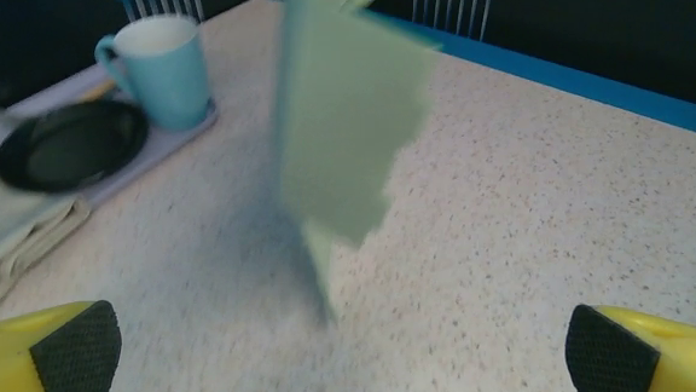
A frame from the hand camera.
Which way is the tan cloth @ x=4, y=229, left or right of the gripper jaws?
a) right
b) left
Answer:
b
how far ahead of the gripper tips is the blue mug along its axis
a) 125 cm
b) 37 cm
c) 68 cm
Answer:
b
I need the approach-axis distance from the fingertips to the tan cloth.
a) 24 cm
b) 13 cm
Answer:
a
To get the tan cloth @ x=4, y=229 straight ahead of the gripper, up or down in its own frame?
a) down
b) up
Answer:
a
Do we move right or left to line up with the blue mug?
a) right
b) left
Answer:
b
